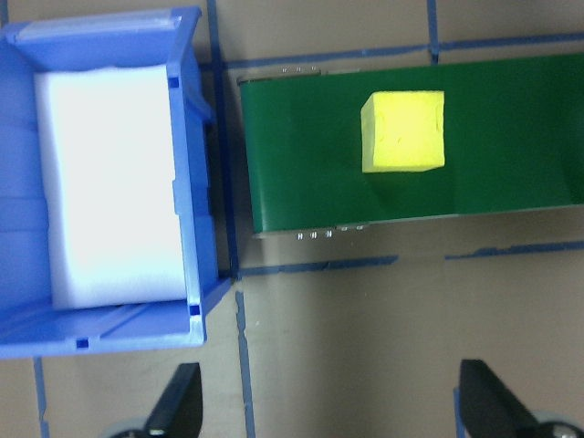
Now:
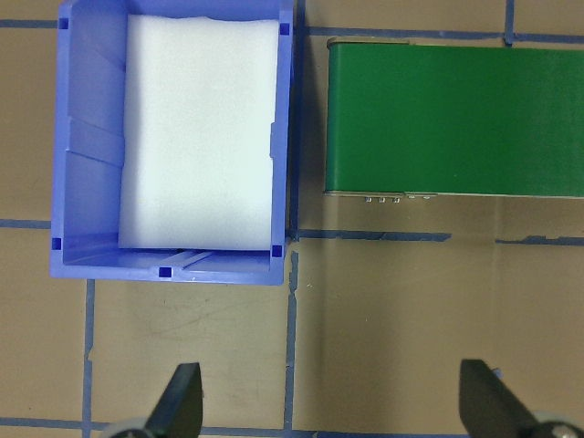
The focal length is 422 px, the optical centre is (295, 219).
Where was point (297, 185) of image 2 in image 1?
[233, 224]
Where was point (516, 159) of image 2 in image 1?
[445, 179]
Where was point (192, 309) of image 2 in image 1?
[143, 361]
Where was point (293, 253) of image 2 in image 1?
[237, 293]
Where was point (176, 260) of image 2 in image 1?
[105, 322]
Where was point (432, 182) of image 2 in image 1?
[360, 213]
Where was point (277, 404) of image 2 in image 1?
out of view
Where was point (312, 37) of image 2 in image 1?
[230, 72]
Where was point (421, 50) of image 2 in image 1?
[334, 78]
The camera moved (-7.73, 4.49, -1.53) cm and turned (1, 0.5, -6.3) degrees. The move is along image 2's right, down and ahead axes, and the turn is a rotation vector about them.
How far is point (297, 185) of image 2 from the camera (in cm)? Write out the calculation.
In image 1: (233, 224)
Lens distortion: small
Without the rotation = (233, 224) rotated by (-1, -0.5, 6.3) degrees = (229, 224)
Shift in x = 229 - 297 = -68 px
Pixels from centre = 229 - 295 = -66 px
Depth = (focal length * move right - pixels from centre * move ahead) / shift = (422 * (-7.73) - (-66) * (-1.53)) / (-68) = (-3262.06 - 100.98) / (-68) = -3363.04 / (-68) = 49.5 cm
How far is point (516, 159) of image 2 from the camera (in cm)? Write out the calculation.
In image 1: (445, 179)
Lens distortion: small
Without the rotation = (445, 179) rotated by (-1, -0.5, 6.3) degrees = (444, 203)
Shift in x = 444 - 516 = -72 px
Pixels from centre = 444 - 295 = 149 px
Depth = (focal length * move right - pixels from centre * move ahead) / shift = (422 * (-7.73) - 149 * (-1.53)) / (-72) = (-3262.06 - (-227.97)) / (-72) = -3034.09 / (-72) = 42.1 cm
